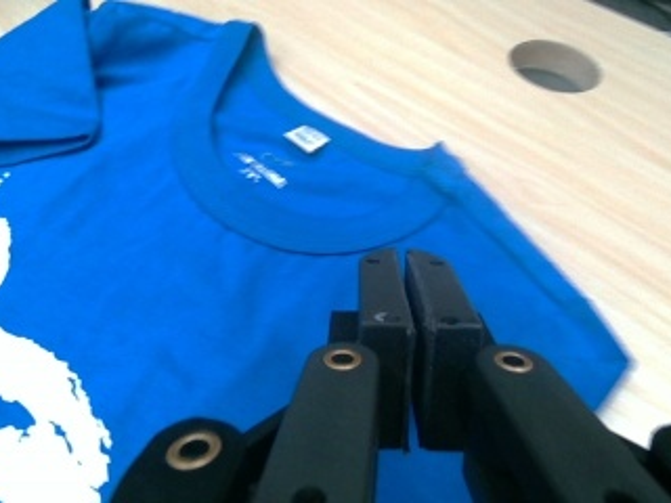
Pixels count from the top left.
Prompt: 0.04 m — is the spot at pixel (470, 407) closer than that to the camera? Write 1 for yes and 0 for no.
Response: 0

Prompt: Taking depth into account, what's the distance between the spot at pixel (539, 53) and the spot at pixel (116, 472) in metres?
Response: 0.284 m

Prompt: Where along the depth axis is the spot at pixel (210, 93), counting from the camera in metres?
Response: 0.208 m

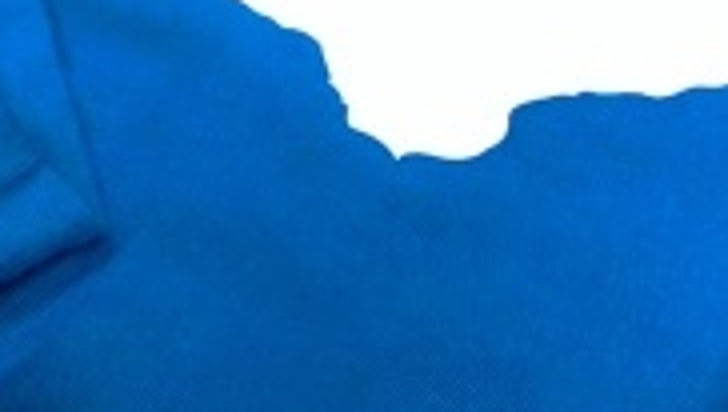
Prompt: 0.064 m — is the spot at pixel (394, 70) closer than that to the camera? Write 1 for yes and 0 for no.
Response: 0

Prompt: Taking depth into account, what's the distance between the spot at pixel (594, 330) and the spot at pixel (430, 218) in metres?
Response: 0.021 m

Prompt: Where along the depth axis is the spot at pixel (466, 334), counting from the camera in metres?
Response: 0.092 m

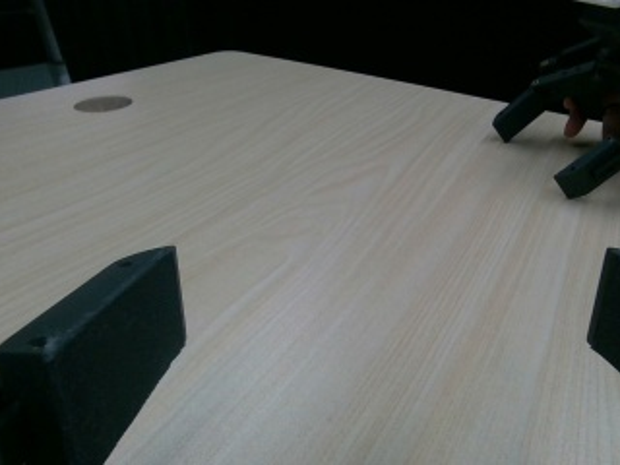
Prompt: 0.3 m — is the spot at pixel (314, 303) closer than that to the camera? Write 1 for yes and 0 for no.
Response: 1

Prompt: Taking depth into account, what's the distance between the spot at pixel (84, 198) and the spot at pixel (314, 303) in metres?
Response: 0.167 m

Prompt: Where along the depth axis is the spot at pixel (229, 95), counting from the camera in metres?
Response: 0.437 m

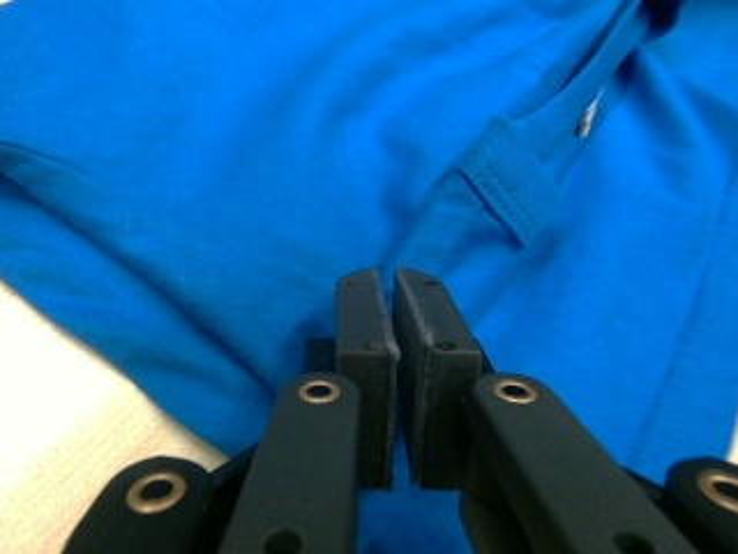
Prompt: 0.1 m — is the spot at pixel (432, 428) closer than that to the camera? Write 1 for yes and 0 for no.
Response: 1

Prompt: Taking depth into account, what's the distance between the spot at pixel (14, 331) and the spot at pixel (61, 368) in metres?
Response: 0.014 m

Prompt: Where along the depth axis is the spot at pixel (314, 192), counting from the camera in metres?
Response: 0.135 m

